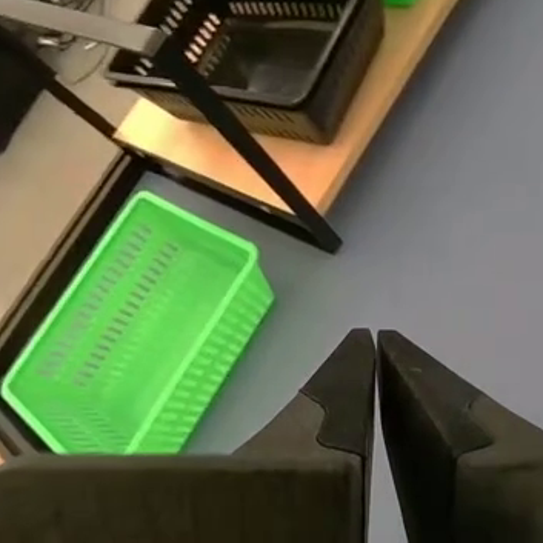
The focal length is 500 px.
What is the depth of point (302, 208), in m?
0.28
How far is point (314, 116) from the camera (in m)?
0.27
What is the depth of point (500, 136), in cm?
32.0
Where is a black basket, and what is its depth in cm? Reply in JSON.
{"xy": [283, 43], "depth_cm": 35.4}
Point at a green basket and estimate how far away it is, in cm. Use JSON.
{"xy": [119, 371], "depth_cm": 35.0}
